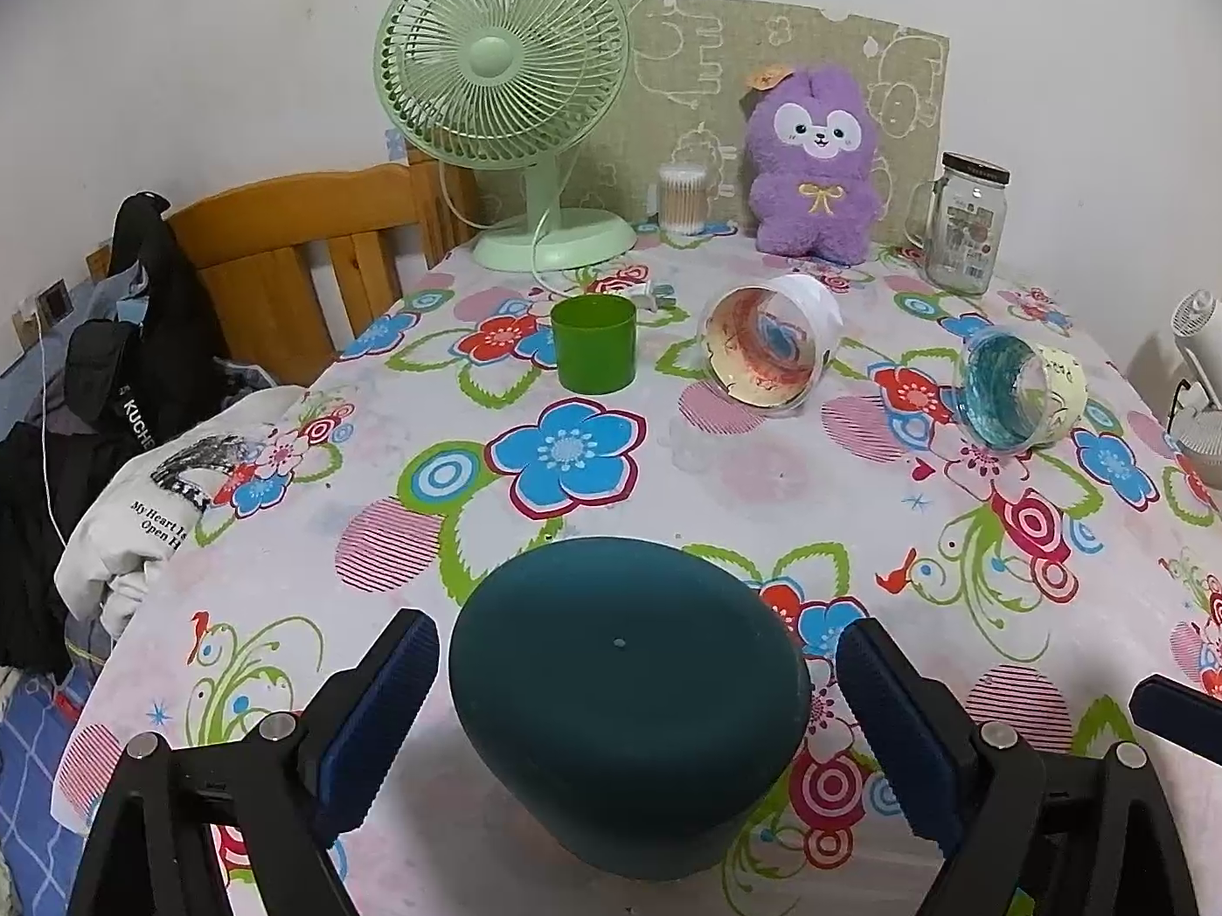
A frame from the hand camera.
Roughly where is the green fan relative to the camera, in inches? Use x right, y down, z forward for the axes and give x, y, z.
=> (-3.9, -12.8, 12.2)
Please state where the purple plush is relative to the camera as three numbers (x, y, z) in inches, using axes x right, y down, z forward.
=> (6.9, -12.9, 17.2)
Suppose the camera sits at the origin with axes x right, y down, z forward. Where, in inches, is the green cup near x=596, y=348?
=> (-0.8, -2.7, 12.0)
